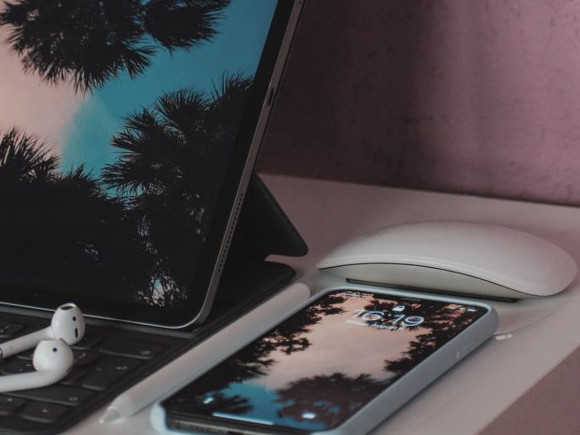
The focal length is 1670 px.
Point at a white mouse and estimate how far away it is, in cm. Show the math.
Position in the image: (454, 260)
Opposite edges: (324, 256), (574, 266)
Apparent size = sqrt((574 - 324)^2 + (266 - 256)^2) = 250 px
Real size ≈ 11.1 cm
Distance from the camera = focal length * real size / apparent size = 1670 * 11.1 / 250 = 74.1 cm
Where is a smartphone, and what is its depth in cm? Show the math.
Position in the image: (329, 370)
Opposite edges: (160, 430), (492, 310)
Apparent size = sqrt((492 - 160)^2 + (430 - 310)^2) = 353 px
Real size ≈ 13.4 cm
Distance from the camera = focal length * real size / apparent size = 1670 * 13.4 / 353 = 63.4 cm
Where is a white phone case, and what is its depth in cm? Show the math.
Position in the image: (374, 405)
Opposite edges: (165, 434), (497, 325)
Apparent size = sqrt((497 - 165)^2 + (434 - 325)^2) = 349 px
Real size ≈ 12.9 cm
Distance from the camera = focal length * real size / apparent size = 1670 * 12.9 / 349 = 61.7 cm
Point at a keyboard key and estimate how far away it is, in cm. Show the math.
Position in the image: (56, 395)
Opposite edges: (14, 394), (93, 394)
Apparent size = 93 - 14 = 79 px
Real size ≈ 3.1 cm
Distance from the camera = focal length * real size / apparent size = 1670 * 3.1 / 79 = 65.5 cm
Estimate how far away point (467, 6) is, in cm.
89.2
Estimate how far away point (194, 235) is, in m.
0.741
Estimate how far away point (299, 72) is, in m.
0.957
